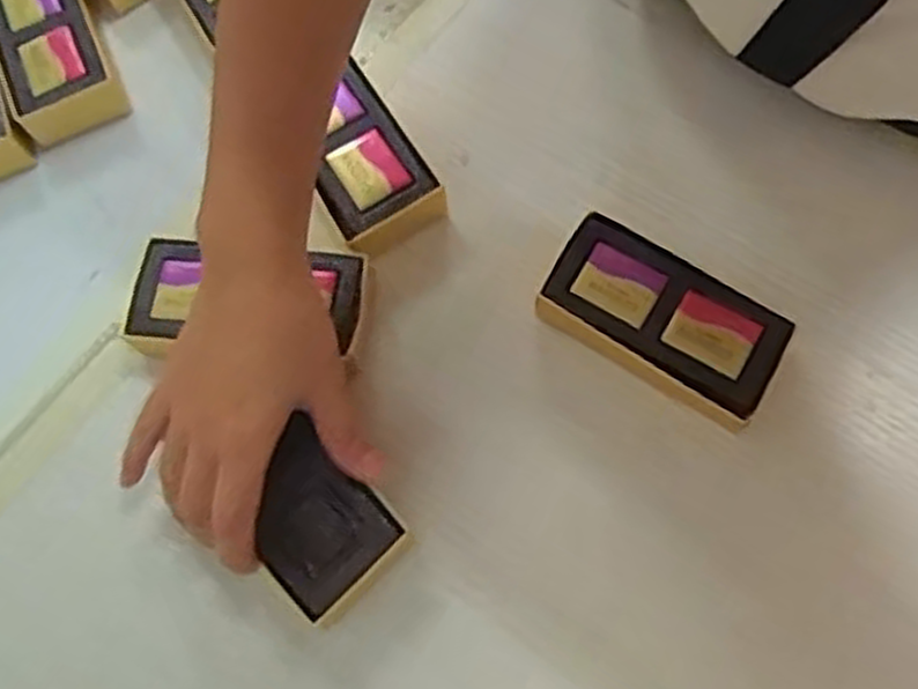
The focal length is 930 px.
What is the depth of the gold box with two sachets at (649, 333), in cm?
45.3
